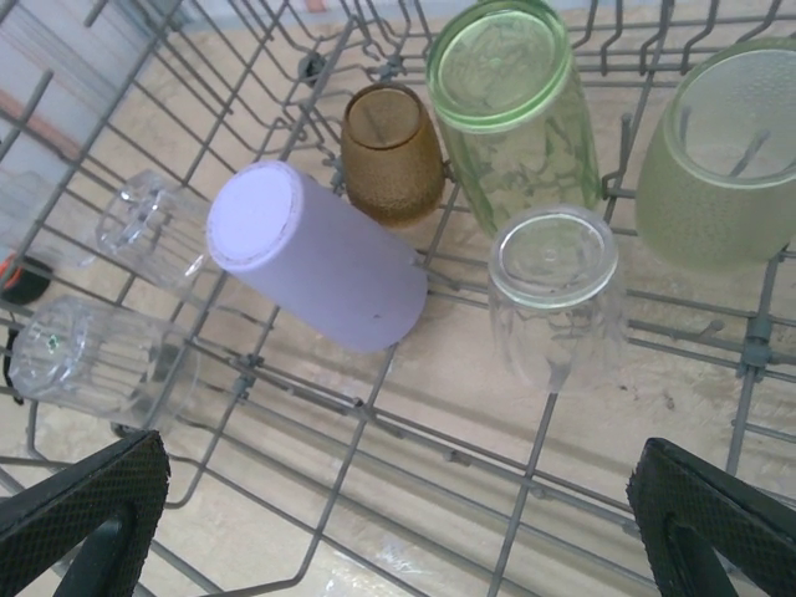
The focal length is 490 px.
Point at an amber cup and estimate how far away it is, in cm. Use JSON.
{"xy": [391, 154], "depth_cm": 28.9}
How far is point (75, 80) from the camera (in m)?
0.689
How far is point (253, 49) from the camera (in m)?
0.625
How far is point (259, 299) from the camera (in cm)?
43.9
